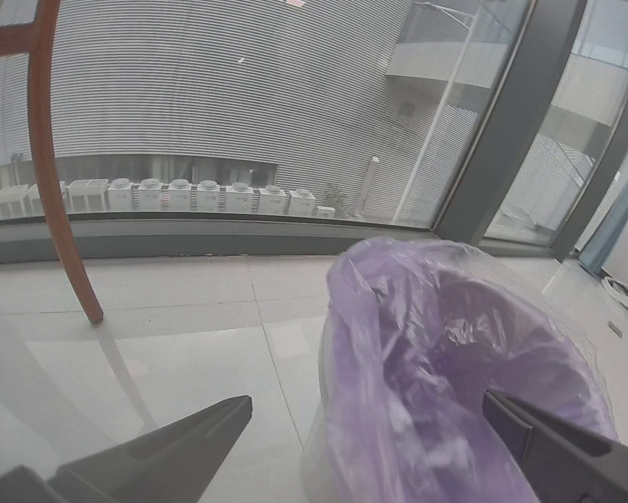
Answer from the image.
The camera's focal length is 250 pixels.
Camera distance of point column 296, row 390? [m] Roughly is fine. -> 0.32
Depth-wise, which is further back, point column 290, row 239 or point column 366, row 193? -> point column 366, row 193
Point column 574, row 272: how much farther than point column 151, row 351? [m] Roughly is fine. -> 1.01
